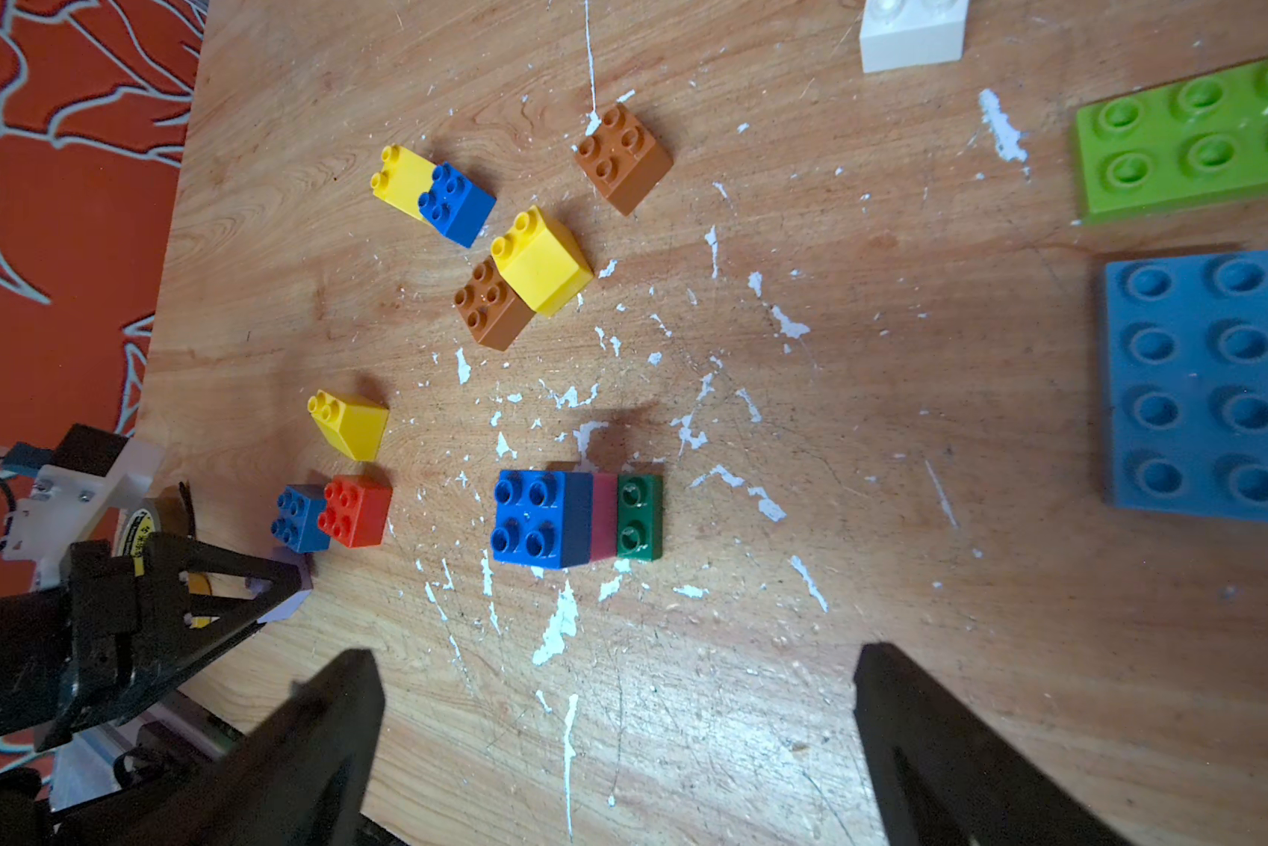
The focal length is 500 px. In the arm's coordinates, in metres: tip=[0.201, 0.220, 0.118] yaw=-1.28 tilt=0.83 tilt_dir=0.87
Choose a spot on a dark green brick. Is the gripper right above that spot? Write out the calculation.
Dark green brick: at (639, 489)
Where the gripper would land: (769, 589)
Error right in the picture ~ -0.048 m
Error up in the picture ~ 0.033 m
Picture right, in the arm's axes = (cos(yaw), sin(yaw)) = (cos(-1.28), sin(-1.28)) = (0.287, -0.958)
Picture up, in the arm's axes = (-sin(yaw), cos(yaw)) = (0.958, 0.287)
Move = error right * picture right + error up * picture up = -0.048 * (0.287, -0.958) + 0.033 * (0.958, 0.287) = (0.018, 0.055) m
New position = tip + move = (0.201, 0.220) + (0.018, 0.055) = (0.219, 0.275) m
Distance to move = sqrt(0.018**2 + 0.055**2) = 0.058 m
Lined up (within 0.02 m)? 0.058 >= 0.02, so no
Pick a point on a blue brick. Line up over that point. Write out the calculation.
Blue brick: at (1196, 371)
Where the gripper would land: (769, 589)
Error right in the picture ~ 0.116 m
Error up in the picture ~ 0.061 m
Picture right, in the arm's axes = (cos(yaw), sin(yaw)) = (cos(-1.28), sin(-1.28)) = (0.287, -0.958)
Picture up, in the arm's axes = (-sin(yaw), cos(yaw)) = (0.958, 0.287)
Move = error right * picture right + error up * picture up = 0.116 * (0.287, -0.958) + 0.061 * (0.958, 0.287) = (0.092, -0.094) m
New position = tip + move = (0.201, 0.220) + (0.092, -0.094) = (0.293, 0.126) m
Distance to move = sqrt(0.092**2 + (-0.094)**2) = 0.132 m
Lined up before the move (within 0.02 m)? 0.132 >= 0.02, so no
